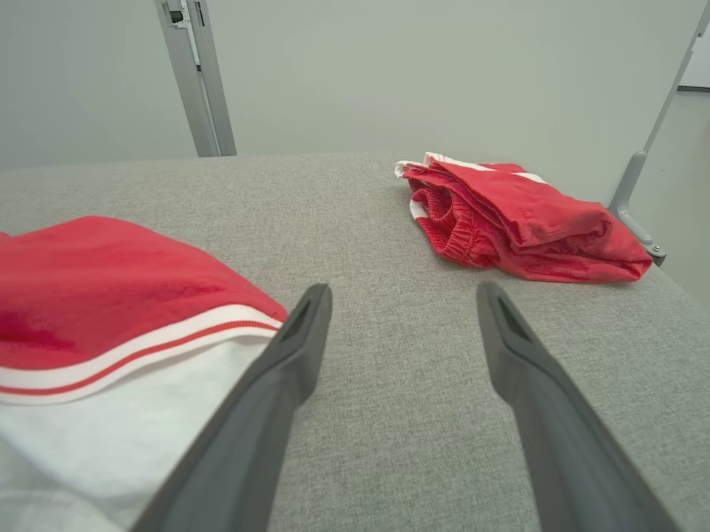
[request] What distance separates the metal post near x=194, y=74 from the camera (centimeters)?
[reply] About 62.4 centimeters
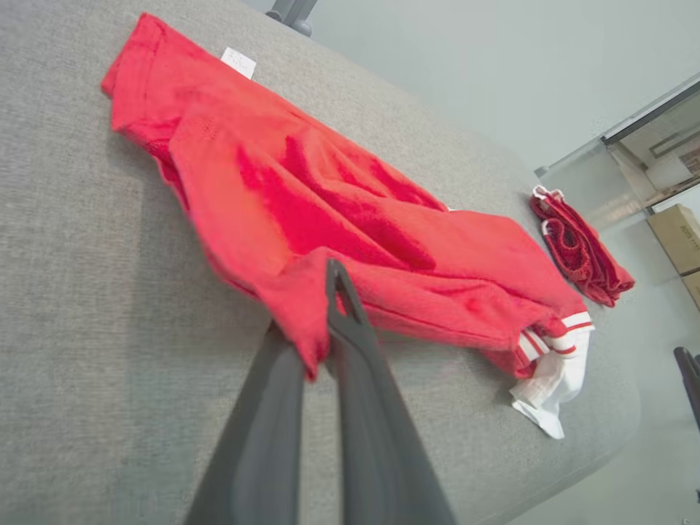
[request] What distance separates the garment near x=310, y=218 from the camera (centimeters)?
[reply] About 20.3 centimeters
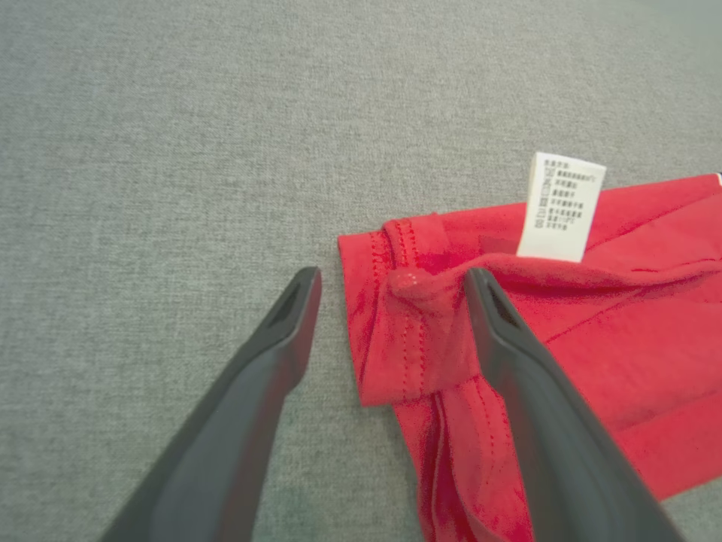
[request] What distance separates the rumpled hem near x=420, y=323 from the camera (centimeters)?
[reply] About 12.7 centimeters
